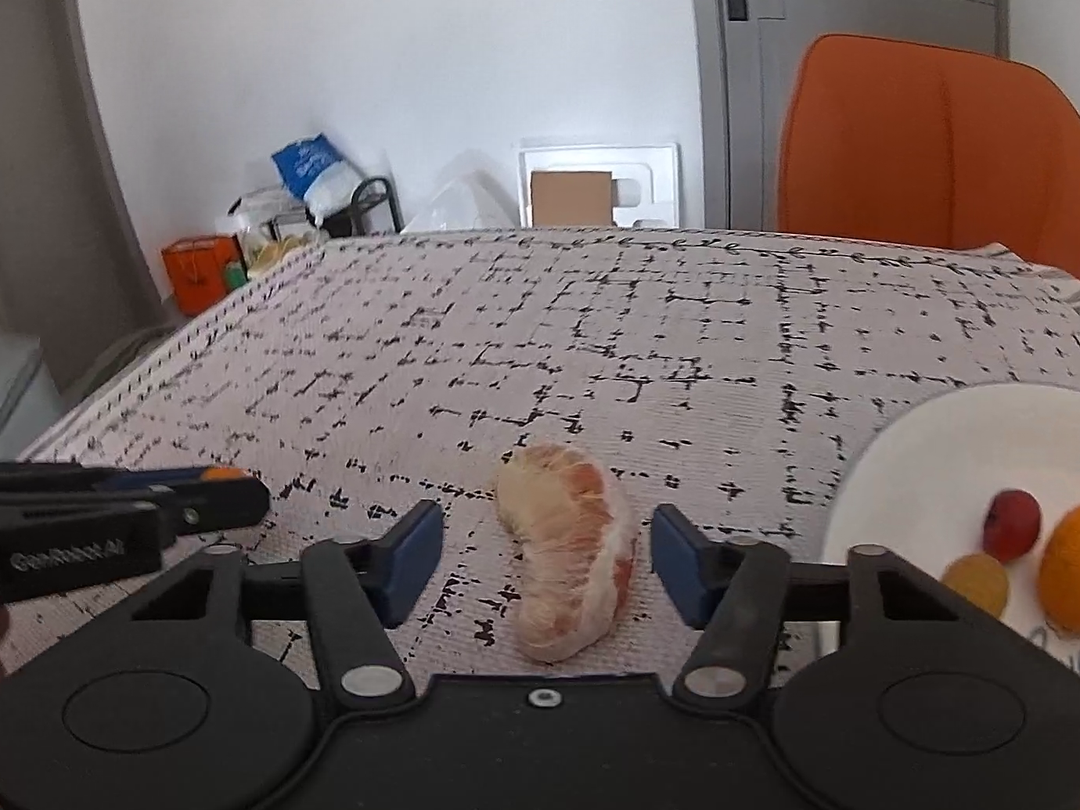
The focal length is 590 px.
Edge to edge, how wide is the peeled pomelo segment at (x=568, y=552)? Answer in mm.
38 mm
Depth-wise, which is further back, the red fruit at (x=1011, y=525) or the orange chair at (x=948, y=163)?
the orange chair
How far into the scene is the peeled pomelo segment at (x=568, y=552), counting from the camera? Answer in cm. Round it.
18 cm
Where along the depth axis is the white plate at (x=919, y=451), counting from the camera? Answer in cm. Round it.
16 cm
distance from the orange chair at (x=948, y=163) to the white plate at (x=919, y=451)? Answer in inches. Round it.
23 in
